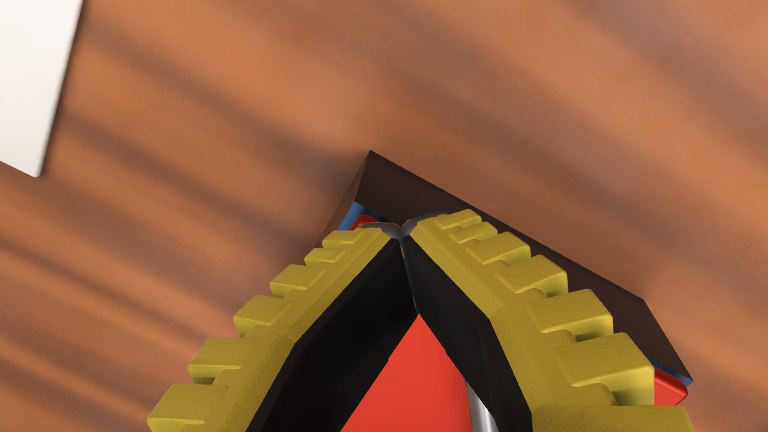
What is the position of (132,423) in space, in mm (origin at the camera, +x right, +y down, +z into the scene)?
(-144, 119, 298)

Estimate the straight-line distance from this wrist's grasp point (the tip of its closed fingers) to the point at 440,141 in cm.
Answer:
8.1

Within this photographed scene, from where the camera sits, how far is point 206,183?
0.225 m

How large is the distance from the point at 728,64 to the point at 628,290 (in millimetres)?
100

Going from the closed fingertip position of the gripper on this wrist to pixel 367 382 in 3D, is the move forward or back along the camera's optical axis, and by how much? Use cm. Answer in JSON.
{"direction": "back", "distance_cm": 2.1}

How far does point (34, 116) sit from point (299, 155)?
0.359 ft

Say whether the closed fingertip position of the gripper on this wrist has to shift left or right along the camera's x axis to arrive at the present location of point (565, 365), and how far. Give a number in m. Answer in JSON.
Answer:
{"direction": "right", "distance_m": 0.020}

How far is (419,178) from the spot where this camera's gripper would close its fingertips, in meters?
0.078

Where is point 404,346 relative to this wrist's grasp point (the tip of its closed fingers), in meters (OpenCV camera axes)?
(0.000, 0.032, 0.041)

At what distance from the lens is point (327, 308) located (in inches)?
4.34

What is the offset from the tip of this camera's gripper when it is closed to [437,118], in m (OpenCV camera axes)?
(0.014, -0.052, 0.062)

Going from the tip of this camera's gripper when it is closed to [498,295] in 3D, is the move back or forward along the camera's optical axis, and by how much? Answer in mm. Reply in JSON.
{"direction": "back", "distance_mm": 44}

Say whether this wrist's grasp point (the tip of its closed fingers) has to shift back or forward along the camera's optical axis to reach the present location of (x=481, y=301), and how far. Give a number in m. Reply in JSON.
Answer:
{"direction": "back", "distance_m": 0.042}

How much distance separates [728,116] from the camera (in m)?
0.195

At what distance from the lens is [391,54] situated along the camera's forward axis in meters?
0.194

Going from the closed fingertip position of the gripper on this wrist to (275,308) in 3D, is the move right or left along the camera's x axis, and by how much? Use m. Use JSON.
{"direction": "left", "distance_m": 0.030}

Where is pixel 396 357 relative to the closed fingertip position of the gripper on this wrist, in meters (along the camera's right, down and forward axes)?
(-0.003, 0.036, 0.044)

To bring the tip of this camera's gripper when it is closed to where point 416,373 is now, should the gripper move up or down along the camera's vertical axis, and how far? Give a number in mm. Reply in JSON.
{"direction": "down", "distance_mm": 43}

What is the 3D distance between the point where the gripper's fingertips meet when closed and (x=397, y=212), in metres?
0.039

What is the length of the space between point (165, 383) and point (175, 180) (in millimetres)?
123
